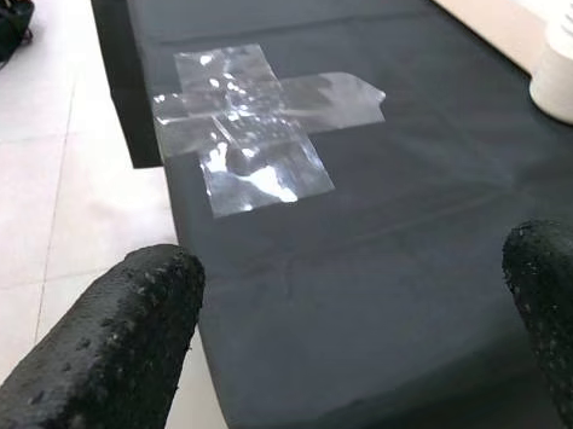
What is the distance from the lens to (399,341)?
0.165m

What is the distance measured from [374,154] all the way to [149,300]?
0.178m

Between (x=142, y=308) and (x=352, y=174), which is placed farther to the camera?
(x=352, y=174)

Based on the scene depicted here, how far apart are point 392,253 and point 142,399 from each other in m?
0.136

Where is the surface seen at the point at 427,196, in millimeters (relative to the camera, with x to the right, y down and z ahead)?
(63, -8, 216)

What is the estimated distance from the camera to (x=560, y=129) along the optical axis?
0.818ft

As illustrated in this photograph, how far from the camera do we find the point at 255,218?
208mm

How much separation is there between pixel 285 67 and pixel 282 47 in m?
0.025

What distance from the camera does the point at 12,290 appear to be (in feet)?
3.462

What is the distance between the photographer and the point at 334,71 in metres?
0.293

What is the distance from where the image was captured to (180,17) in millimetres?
347

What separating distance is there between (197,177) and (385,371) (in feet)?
0.405

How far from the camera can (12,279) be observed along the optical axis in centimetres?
107.7

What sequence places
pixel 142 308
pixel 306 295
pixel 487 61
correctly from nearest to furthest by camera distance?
pixel 142 308, pixel 306 295, pixel 487 61

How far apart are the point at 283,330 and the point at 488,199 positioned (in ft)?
0.367

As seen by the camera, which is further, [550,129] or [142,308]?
[550,129]

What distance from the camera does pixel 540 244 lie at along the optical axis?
84 mm

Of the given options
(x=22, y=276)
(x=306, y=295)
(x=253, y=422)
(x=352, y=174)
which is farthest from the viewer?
(x=22, y=276)

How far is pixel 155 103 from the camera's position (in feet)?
0.897

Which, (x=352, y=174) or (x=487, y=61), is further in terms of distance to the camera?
(x=487, y=61)

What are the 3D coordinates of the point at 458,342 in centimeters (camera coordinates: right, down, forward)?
(5.9, 4.4, 16.4)

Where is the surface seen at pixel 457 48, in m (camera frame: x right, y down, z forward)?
(0.113, -0.110, 0.315)

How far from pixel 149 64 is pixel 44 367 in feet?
0.889
